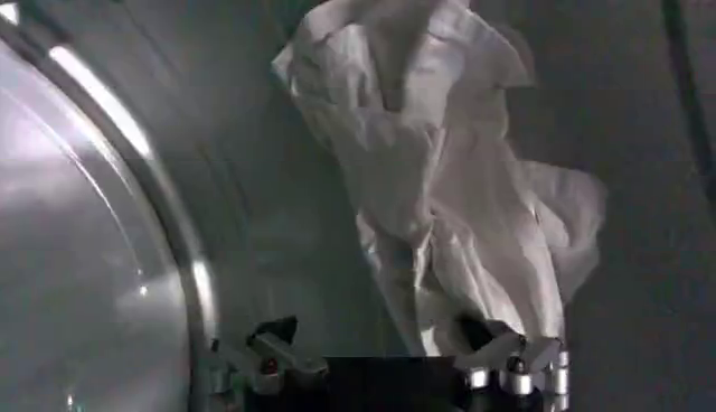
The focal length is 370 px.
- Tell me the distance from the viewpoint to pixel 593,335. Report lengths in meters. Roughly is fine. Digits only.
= 0.28
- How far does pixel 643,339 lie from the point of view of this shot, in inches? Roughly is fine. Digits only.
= 11
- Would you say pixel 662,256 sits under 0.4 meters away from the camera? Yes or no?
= Yes
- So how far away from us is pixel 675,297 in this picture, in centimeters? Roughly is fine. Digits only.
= 26
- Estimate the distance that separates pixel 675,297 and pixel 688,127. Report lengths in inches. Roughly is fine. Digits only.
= 5
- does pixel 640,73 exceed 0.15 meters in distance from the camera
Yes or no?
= Yes
